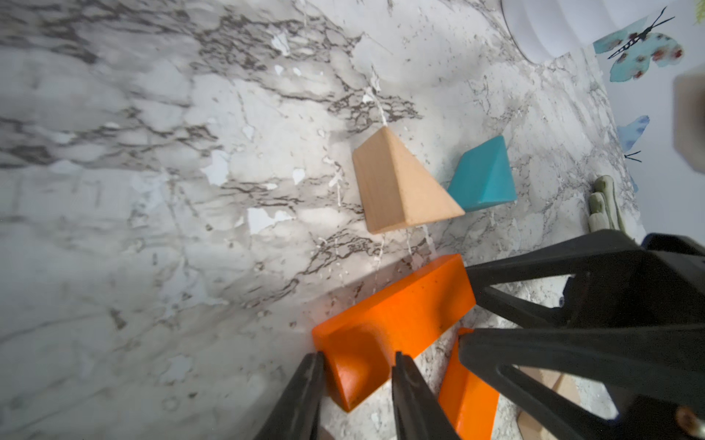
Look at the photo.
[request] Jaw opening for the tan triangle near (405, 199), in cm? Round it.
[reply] 5 cm wide.
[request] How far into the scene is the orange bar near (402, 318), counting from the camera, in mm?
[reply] About 104 mm from the camera.
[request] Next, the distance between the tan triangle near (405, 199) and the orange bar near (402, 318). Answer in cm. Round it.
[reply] approx 5 cm
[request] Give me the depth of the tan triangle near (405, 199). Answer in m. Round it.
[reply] Somewhere near 0.10 m.
